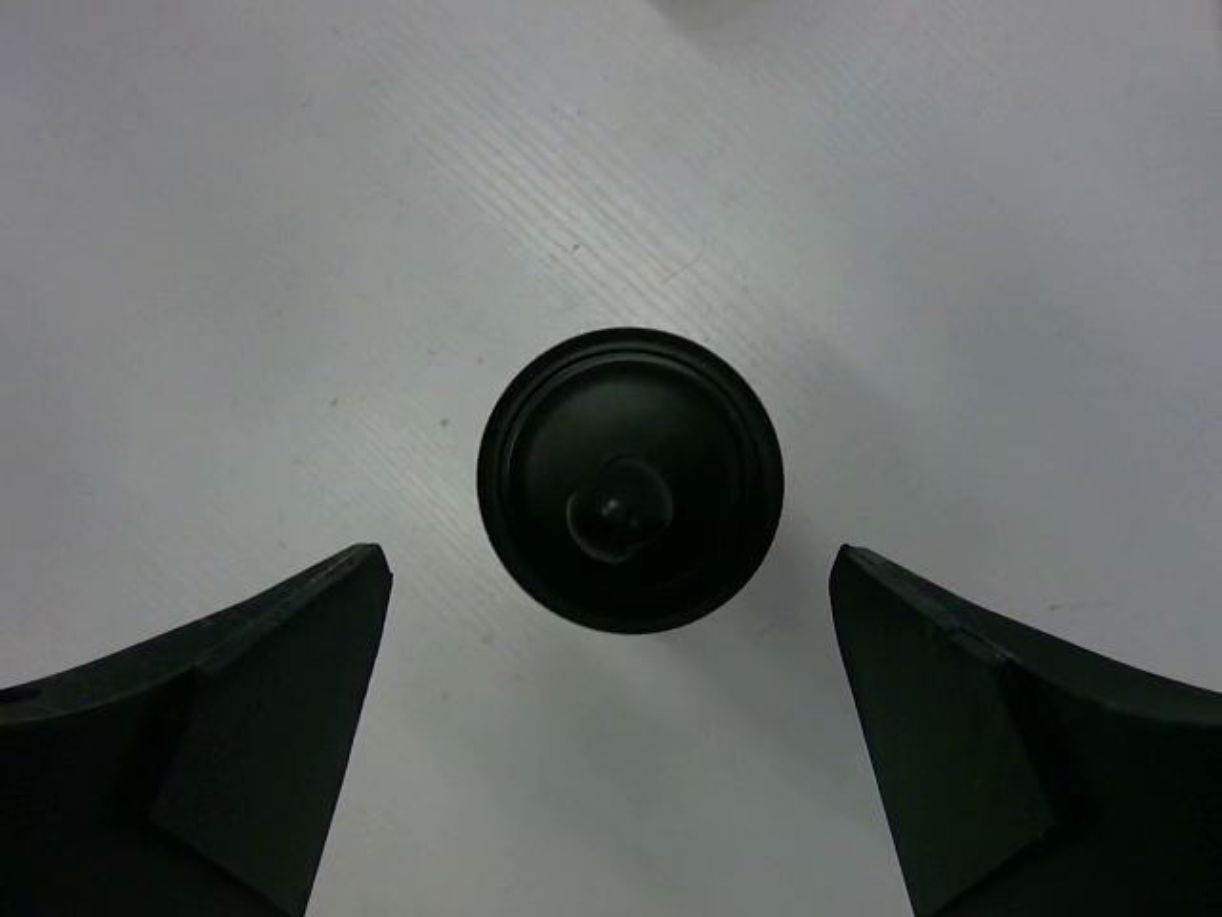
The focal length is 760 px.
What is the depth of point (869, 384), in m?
0.248
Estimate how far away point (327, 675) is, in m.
0.122
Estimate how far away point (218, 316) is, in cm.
26.0
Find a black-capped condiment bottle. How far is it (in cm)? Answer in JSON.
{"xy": [631, 480], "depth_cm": 11.0}
